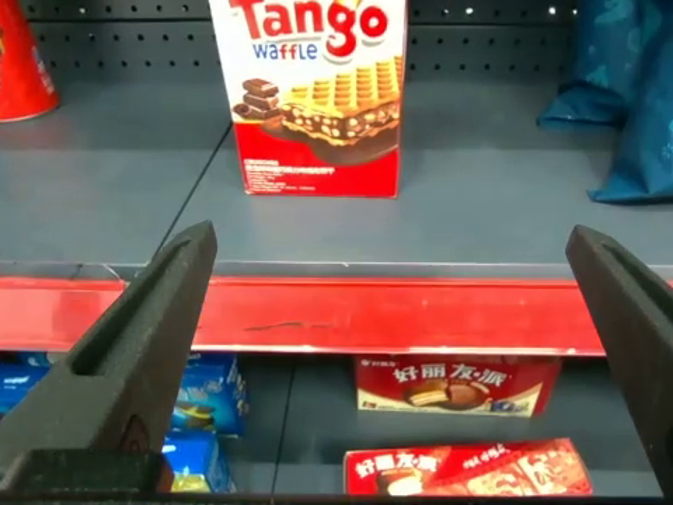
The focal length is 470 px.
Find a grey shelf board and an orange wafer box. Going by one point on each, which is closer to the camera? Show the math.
Grey shelf board: pixel (331, 428), depth ≈ 60.7 cm
Orange wafer box: pixel (313, 51), depth ≈ 23.0 cm
Depths: 23.0 < 60.7
Closer: orange wafer box
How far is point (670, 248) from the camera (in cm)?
25.2
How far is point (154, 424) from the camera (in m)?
0.08
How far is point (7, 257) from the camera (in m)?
0.24
